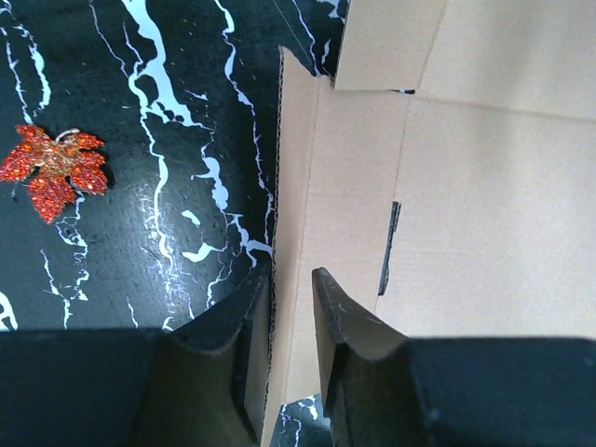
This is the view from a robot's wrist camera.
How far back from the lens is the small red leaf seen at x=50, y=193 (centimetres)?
17.5 centimetres

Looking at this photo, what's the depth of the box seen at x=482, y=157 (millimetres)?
218 millimetres

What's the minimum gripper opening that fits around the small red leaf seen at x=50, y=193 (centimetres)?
2.1 centimetres

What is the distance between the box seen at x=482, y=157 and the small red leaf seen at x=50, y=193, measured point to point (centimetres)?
23.7 centimetres

